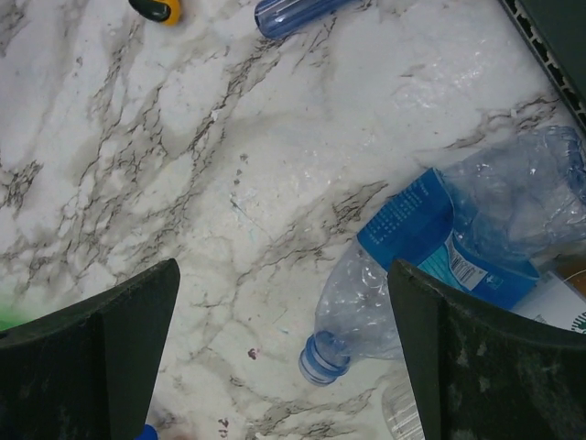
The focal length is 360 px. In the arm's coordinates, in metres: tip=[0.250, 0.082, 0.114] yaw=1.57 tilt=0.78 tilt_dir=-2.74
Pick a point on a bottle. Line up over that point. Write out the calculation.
Bottle: at (279, 17)
Where the gripper would land: (342, 227)
Gap right in the picture ≈ -0.035 m
Gap up in the picture ≈ 0.130 m
Picture right, in the arm's axes = (cos(yaw), sin(yaw)) = (cos(1.57), sin(1.57)) = (0.001, 1.000)
Picture up, in the arm's axes = (-sin(yaw), cos(yaw)) = (-1.000, 0.001)
Move = gap right × picture right + gap up × picture up = -0.035 × (0.001, 1.000) + 0.130 × (-1.000, 0.001) = (-0.130, -0.035) m
Goal = tip + move = (0.250, 0.082) + (-0.130, -0.035) = (0.120, 0.047) m
Distance to move = √((-0.130)² + (-0.035)²) = 0.135 m
Lined up to begin with (within 0.02 m)? 0.135 ≥ 0.02, so no
